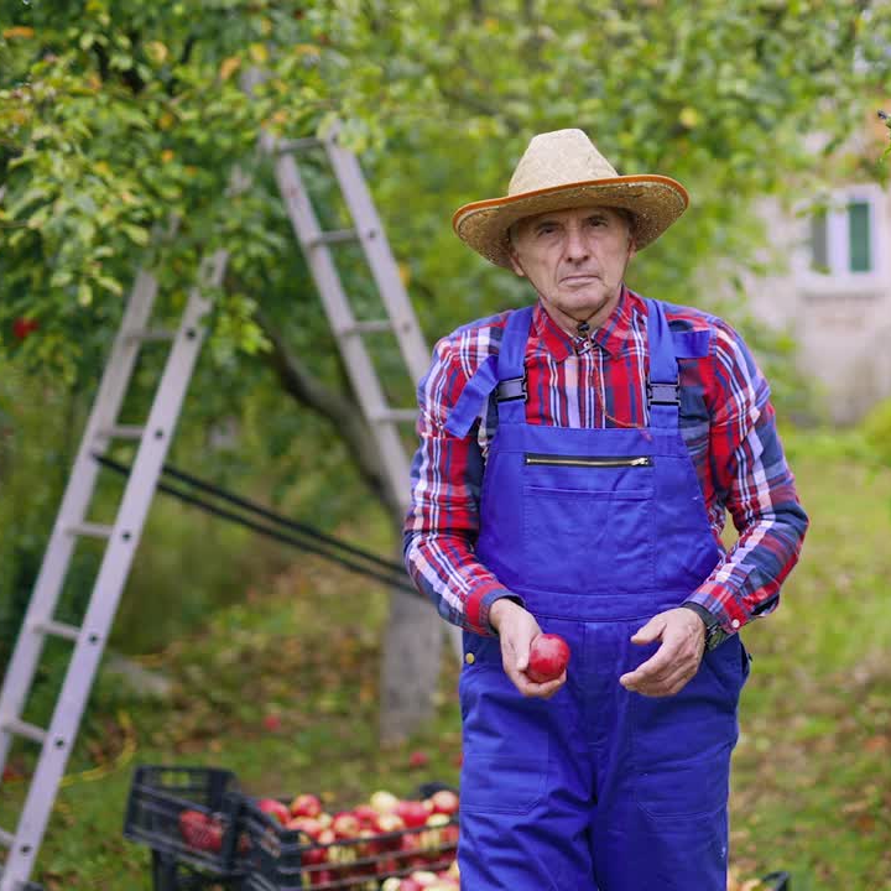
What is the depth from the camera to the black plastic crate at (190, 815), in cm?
390.8
